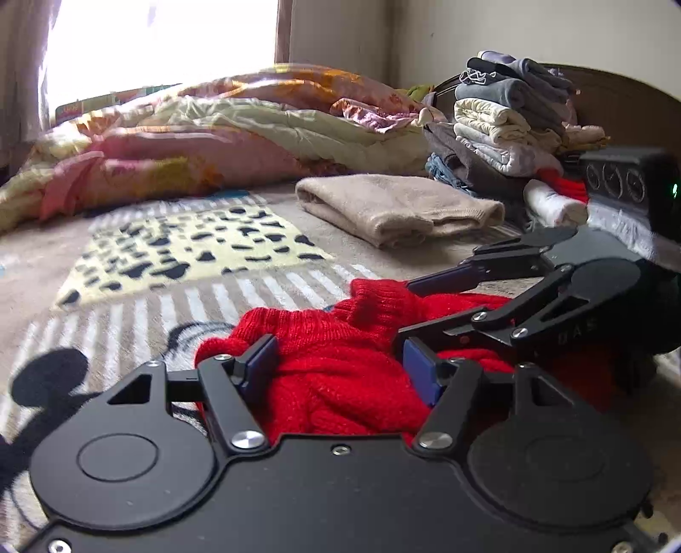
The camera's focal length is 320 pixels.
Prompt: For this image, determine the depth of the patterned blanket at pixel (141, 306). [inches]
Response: It's roughly 9.0 inches from the lens.

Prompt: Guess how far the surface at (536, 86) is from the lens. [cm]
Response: It's 46.1 centimeters away.

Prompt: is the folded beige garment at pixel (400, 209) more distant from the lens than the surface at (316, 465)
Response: Yes.

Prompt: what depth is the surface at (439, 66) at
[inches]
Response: Close to 58.7 inches.

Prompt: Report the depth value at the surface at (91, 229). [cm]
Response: That's 42.2 centimeters.

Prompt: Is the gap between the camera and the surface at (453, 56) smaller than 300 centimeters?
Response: Yes.

